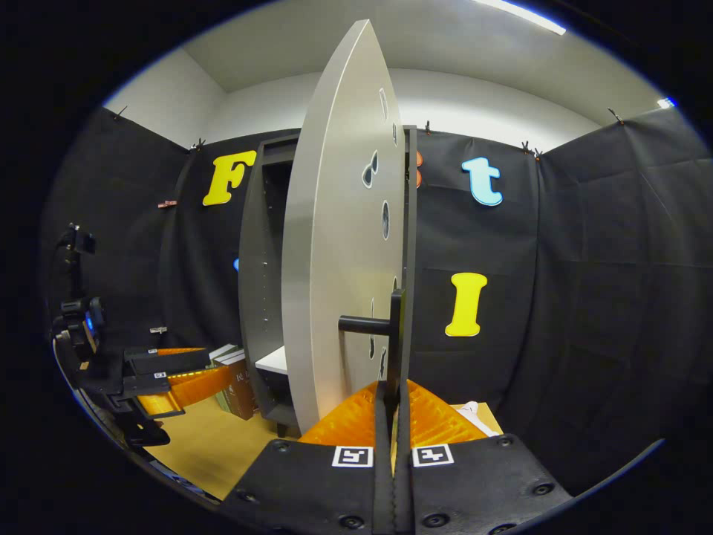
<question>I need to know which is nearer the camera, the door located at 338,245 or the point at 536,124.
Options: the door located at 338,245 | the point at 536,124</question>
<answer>the door located at 338,245</answer>
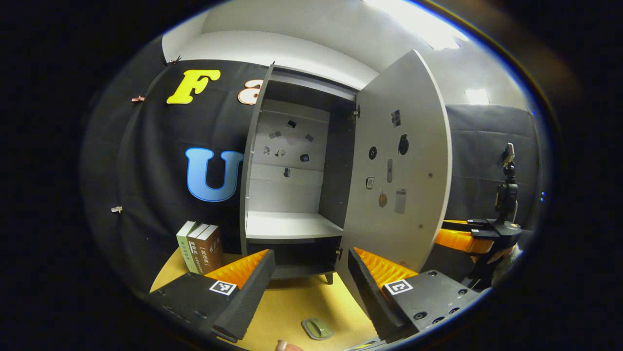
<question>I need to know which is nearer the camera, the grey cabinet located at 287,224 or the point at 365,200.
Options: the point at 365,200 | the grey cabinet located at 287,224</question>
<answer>the point at 365,200</answer>
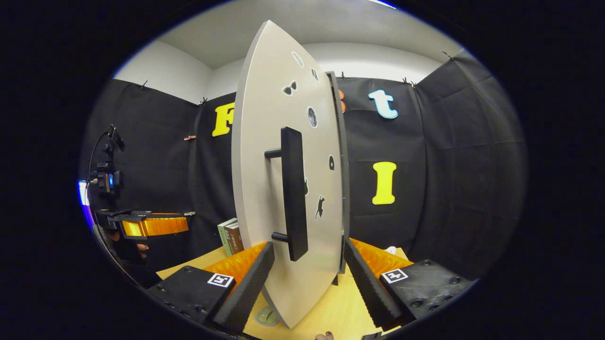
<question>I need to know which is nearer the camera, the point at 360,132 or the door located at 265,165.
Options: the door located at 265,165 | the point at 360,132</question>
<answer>the door located at 265,165</answer>
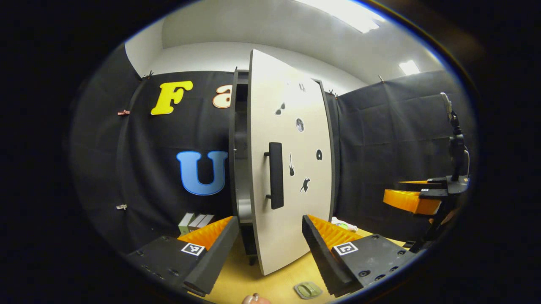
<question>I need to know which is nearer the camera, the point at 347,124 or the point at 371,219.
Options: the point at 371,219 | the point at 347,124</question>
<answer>the point at 371,219</answer>
